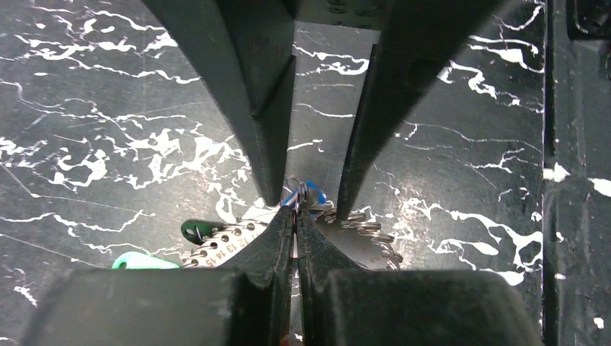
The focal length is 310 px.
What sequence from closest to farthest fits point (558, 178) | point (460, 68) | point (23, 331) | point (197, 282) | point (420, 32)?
point (197, 282), point (420, 32), point (23, 331), point (558, 178), point (460, 68)

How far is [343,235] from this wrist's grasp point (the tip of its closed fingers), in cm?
2.7

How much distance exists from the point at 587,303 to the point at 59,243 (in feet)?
1.13

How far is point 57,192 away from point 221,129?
0.424ft

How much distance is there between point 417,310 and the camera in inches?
1.20

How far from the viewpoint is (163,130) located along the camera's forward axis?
24.3 cm

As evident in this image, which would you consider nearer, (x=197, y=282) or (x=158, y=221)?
(x=197, y=282)

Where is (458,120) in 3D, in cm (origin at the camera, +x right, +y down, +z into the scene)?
(12.0, -4.2, 23.4)

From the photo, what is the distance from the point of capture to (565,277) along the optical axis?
193mm

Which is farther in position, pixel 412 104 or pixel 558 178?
pixel 558 178

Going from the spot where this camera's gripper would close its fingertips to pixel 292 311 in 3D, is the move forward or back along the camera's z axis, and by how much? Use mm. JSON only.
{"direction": "back", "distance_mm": 49}

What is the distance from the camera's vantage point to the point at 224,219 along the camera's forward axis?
0.21 meters

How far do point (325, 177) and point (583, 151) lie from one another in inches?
7.43

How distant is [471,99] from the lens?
23.9 cm

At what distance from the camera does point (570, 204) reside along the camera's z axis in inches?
8.26

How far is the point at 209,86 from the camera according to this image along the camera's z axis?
88mm

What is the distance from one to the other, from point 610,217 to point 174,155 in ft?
1.00

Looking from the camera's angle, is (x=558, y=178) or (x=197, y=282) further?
(x=558, y=178)

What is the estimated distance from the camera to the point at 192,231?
0.698 ft

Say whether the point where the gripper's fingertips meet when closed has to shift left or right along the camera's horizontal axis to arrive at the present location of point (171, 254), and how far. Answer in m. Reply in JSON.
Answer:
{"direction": "left", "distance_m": 0.084}

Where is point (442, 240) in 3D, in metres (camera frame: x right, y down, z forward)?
(0.093, 0.042, 0.203)

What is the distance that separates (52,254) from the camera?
0.21 meters

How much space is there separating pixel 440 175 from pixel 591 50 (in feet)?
0.58

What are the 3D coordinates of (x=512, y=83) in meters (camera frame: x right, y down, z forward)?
(0.168, -0.073, 0.243)

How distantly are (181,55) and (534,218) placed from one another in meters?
0.30

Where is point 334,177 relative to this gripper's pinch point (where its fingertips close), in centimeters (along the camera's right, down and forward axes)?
(2.7, -1.7, 7.3)

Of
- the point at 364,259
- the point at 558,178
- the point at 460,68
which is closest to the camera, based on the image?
the point at 364,259
